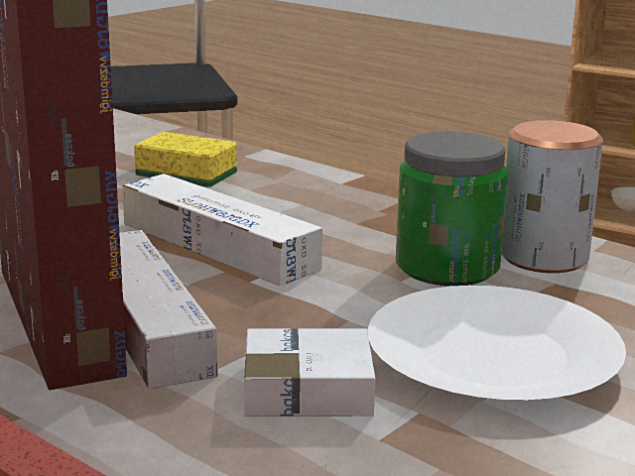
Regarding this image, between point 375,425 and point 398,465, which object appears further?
point 375,425

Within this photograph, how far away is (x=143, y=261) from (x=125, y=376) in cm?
11.7

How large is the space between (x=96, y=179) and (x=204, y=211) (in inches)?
9.70

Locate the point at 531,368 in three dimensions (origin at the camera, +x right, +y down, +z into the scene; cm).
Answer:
(14.2, 8.7, 72.8)

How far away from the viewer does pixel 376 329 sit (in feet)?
2.473

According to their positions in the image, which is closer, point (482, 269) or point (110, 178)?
point (110, 178)

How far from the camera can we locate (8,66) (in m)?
0.675

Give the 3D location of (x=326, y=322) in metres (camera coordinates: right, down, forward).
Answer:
(0.007, 0.062, 0.797)

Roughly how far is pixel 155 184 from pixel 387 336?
31.2cm

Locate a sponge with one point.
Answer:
(187, 158)

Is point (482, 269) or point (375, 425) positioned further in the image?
point (482, 269)

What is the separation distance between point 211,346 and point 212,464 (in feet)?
0.342

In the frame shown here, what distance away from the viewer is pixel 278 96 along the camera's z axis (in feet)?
15.055

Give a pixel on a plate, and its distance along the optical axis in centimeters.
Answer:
(496,342), 76.2 centimeters

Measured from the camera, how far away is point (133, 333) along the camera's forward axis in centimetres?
72.1

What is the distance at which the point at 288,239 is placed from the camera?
2.786 ft

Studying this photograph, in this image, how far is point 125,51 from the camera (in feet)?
17.739

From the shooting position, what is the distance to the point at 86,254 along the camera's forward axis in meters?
0.676

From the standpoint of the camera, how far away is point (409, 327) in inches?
30.29
